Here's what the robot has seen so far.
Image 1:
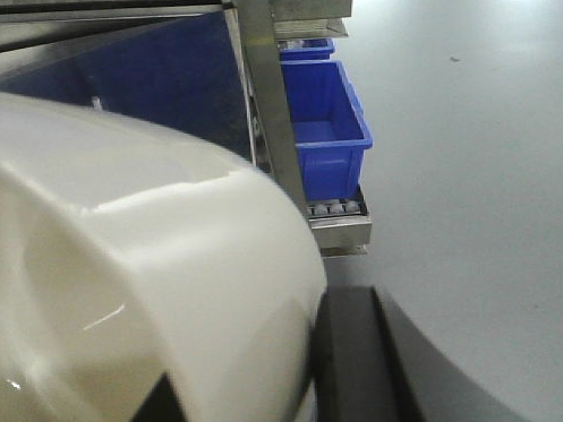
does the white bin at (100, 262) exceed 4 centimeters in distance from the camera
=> Yes.
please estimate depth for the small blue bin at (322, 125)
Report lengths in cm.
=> 144.4 centimeters.
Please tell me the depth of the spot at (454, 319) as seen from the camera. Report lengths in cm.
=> 121.6 centimeters.
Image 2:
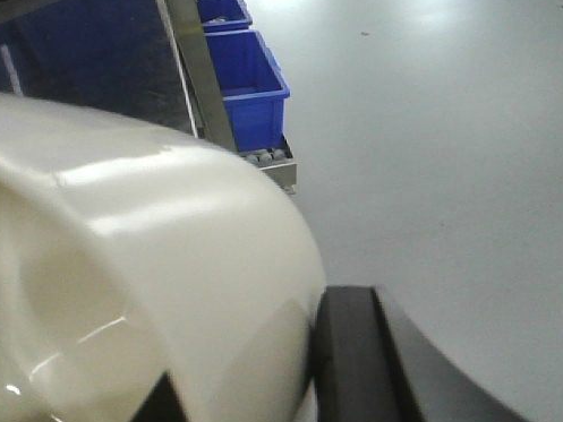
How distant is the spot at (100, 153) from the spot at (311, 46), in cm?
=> 207.3 centimeters.
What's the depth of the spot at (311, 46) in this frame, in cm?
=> 207.1 centimeters.
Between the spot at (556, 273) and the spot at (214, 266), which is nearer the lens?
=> The spot at (214, 266).
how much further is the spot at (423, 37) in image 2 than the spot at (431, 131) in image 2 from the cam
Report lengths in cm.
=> 39.1 centimeters.
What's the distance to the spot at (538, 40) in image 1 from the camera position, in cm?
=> 196.3 centimeters.
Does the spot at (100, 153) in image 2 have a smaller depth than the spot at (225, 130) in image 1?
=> Yes.
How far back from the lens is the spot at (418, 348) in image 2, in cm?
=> 9.4 centimeters.
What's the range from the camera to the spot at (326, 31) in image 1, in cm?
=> 85.4 centimeters.
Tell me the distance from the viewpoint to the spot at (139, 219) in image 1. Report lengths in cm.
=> 8.2 centimeters.
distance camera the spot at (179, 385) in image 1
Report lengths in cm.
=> 7.8 centimeters.
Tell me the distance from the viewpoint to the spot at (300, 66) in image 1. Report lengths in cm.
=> 135.9 centimeters.
